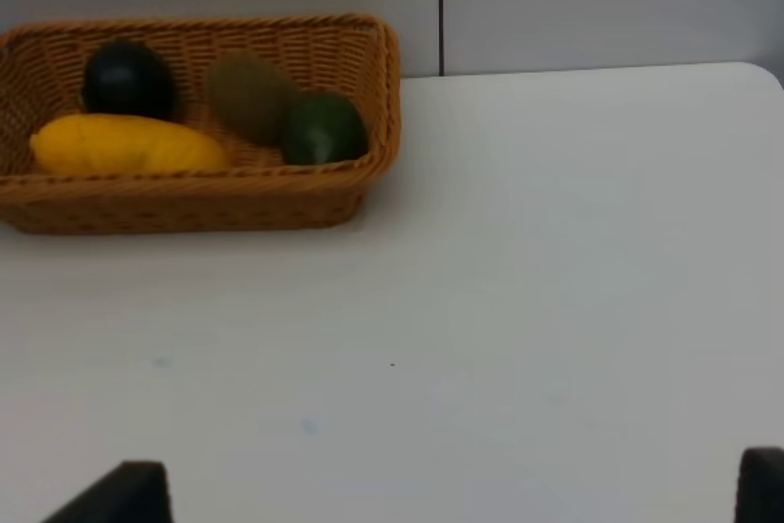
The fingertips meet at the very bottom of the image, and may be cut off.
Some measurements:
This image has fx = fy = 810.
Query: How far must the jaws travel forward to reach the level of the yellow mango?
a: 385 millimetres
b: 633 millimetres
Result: a: 385 millimetres
